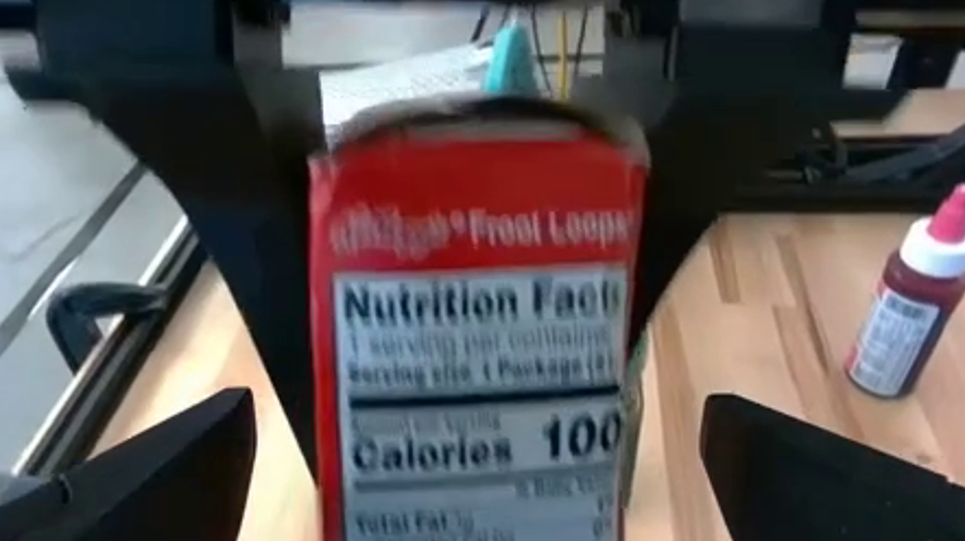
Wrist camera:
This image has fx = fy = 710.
the 3d offset from hand to the box seen at 474,400 in hand frame
(Unit: metres)
0.003 metres to the left, 0.015 metres up and 0.021 metres back in the gripper frame.

